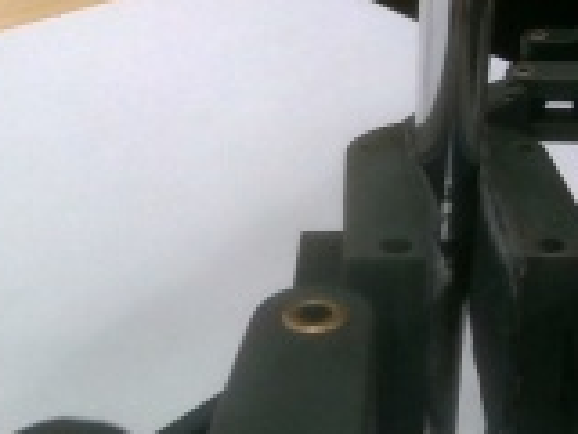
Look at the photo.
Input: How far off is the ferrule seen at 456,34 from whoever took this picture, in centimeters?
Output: 8 centimeters
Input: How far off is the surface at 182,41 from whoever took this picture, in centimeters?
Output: 47 centimeters
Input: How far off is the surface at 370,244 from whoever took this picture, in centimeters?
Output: 8 centimeters
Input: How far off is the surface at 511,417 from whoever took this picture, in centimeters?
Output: 8 centimeters
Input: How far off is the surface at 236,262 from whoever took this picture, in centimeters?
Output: 33 centimeters
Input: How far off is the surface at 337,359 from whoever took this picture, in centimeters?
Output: 6 centimeters
